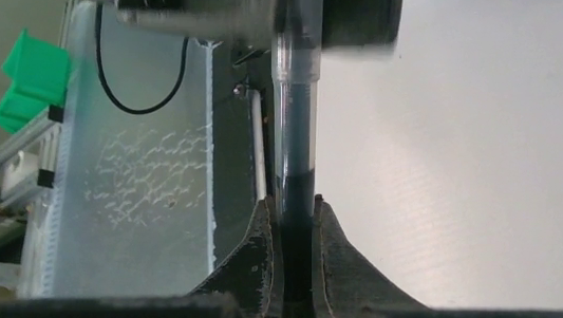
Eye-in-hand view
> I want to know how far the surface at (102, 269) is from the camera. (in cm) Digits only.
57.6
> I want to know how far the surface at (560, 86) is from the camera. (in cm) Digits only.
28.2
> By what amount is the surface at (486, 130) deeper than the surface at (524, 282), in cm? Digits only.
4.2
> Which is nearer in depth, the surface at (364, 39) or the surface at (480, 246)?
surface at (364, 39)
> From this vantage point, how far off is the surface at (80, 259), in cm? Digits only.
62.2
